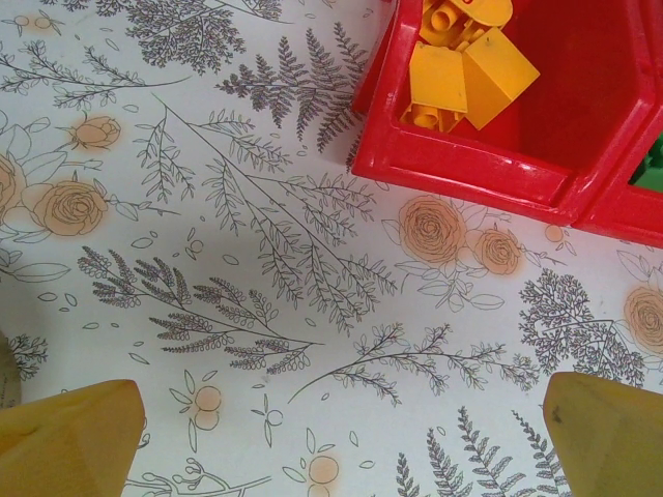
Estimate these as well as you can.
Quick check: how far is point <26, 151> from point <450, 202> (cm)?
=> ~21.2 cm
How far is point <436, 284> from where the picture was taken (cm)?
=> ~21.1 cm
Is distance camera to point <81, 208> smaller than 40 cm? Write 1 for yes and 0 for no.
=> 1
